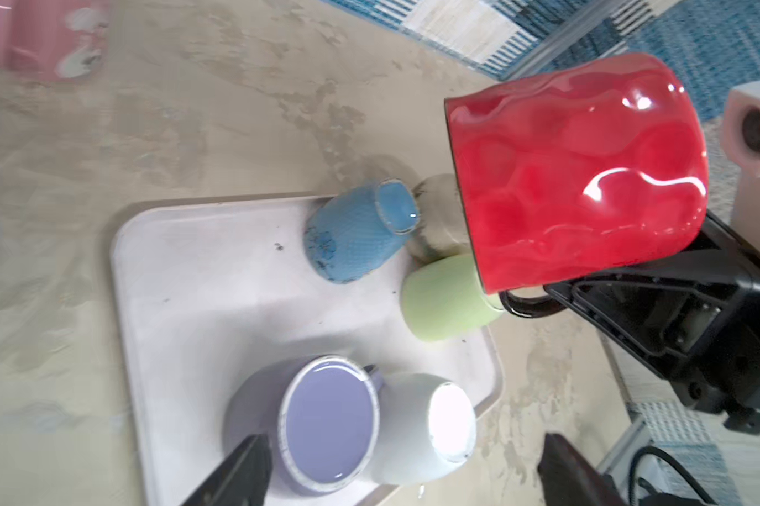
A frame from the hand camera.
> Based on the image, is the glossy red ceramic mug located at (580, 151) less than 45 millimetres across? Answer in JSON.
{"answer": false}
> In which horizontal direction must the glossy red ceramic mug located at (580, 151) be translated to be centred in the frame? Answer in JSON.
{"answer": "left"}
